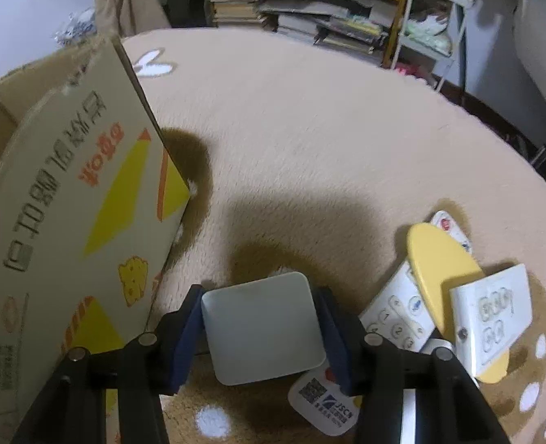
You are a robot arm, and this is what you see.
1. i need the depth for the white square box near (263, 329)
around 99 mm
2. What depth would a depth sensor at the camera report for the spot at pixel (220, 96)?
around 190 mm
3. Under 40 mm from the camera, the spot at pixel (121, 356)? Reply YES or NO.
NO
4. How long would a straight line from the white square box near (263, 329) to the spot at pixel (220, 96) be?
around 181 mm
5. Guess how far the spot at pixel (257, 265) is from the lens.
around 133 mm
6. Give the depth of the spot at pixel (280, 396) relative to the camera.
around 106 mm
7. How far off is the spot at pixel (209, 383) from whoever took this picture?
around 108 mm
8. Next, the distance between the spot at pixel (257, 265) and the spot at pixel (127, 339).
around 79 mm
